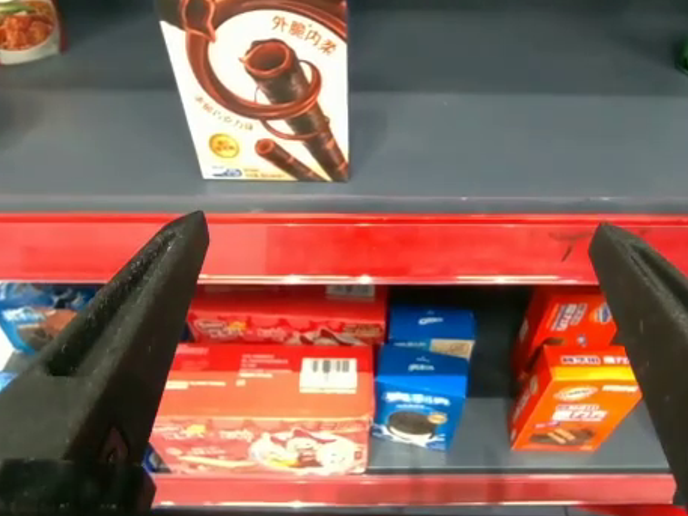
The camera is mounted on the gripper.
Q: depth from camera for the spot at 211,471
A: 53.4 centimetres.
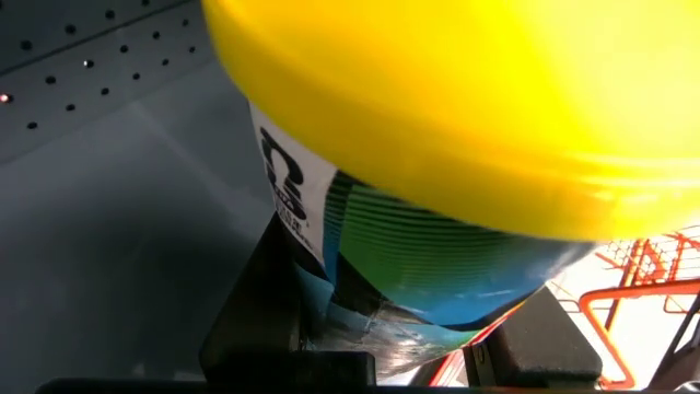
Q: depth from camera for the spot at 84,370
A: 17.7 centimetres.
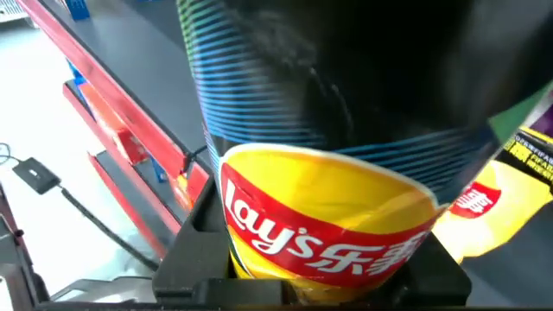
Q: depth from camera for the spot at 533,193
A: 20.9 centimetres.
